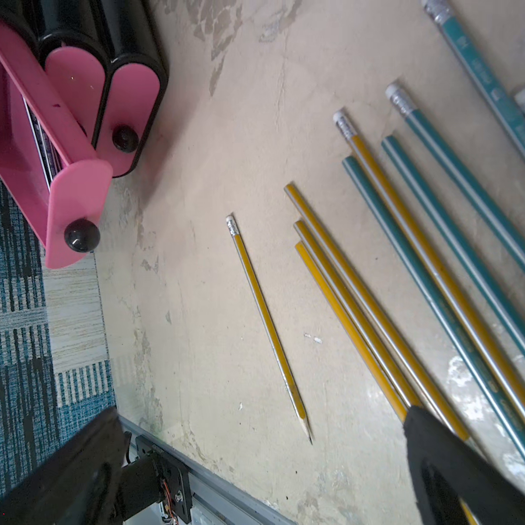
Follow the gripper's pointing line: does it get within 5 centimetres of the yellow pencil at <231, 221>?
Yep.
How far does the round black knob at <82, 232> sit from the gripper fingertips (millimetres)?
Approximately 268 millimetres.
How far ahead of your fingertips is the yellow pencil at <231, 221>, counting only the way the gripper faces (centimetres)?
About 19.5 centimetres, forward only.
